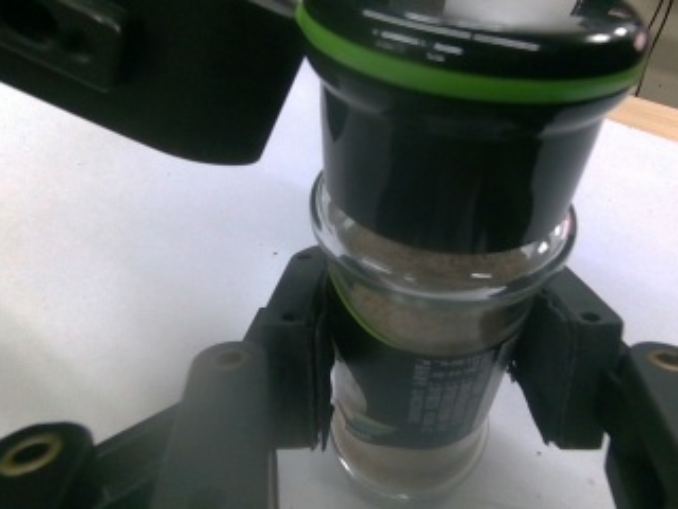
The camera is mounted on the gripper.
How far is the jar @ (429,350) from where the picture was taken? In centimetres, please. 6.3 centimetres
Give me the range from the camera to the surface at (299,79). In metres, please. 0.293 metres
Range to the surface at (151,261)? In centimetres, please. 17.6 centimetres
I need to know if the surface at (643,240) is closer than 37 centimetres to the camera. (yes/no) Yes
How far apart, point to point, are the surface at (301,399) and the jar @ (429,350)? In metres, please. 0.021 metres
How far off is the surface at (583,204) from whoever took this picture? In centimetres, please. 19.6 centimetres
